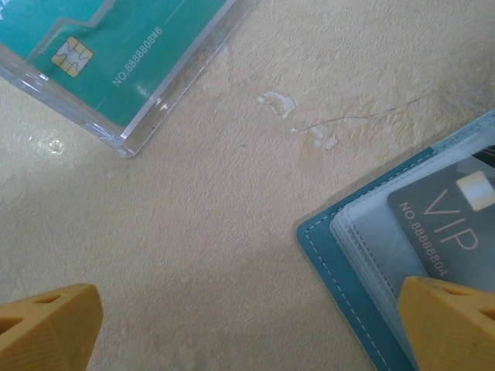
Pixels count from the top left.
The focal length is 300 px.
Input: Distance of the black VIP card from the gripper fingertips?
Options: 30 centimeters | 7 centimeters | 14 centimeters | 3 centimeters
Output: 7 centimeters
